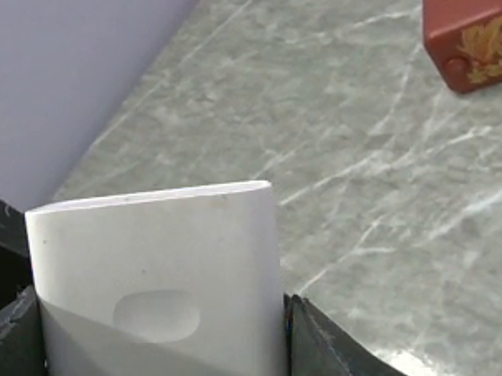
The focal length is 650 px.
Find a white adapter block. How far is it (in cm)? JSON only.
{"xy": [159, 285], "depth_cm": 13.3}
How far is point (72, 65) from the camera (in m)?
0.752
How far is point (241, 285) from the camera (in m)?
0.133
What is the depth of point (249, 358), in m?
0.135
